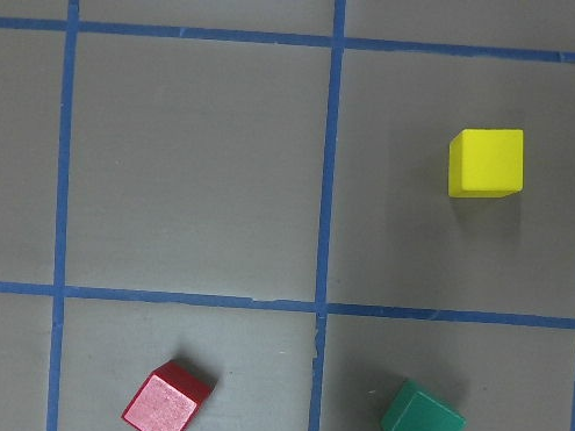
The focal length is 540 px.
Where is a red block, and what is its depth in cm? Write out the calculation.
Pixel: (172, 395)
Edges: (141, 386), (190, 420)
Apparent span = sqrt((190 - 141)^2 + (420 - 386)^2) = 60 px
True span: about 4.9 cm
Depth = focal length * true span / apparent span = 540 * 4.9 / 60 = 44.1 cm
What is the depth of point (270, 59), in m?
0.481
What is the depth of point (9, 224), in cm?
48.7
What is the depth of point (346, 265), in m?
0.488
